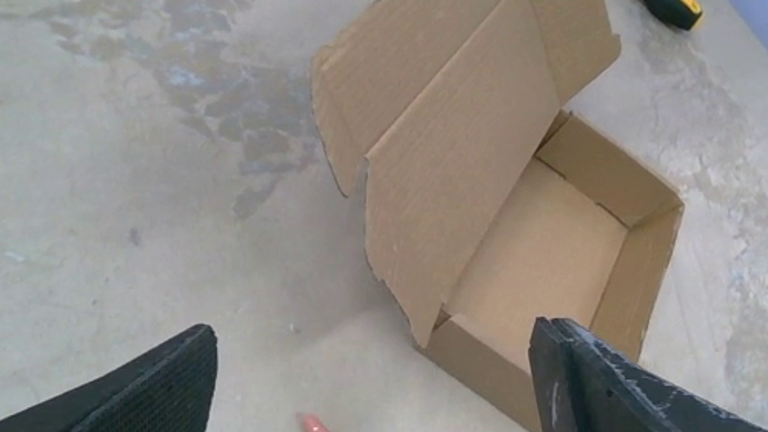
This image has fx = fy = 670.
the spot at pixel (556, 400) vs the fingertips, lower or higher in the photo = lower
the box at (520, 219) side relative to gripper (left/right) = right
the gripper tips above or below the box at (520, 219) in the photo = below
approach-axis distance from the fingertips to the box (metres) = 0.212
